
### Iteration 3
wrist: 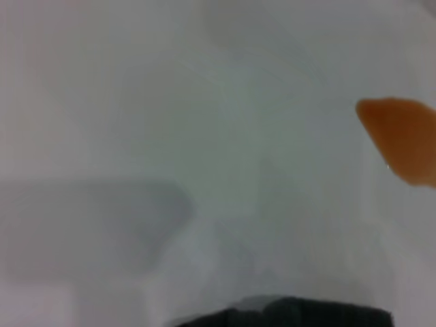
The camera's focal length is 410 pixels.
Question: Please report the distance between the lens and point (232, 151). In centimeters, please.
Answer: 23.9

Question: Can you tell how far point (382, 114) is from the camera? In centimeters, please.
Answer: 26.5

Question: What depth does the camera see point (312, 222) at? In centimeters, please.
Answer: 23.5


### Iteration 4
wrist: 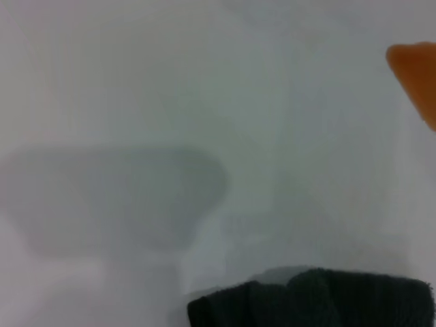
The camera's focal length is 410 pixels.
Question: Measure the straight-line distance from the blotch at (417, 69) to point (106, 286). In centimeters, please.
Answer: 20.2

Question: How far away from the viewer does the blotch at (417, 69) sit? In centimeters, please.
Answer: 23.6

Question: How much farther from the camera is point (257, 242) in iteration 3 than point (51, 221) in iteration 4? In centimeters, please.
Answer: 3.4

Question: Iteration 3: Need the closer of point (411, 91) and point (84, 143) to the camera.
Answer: point (84, 143)

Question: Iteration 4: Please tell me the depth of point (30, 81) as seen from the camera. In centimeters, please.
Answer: 20.6

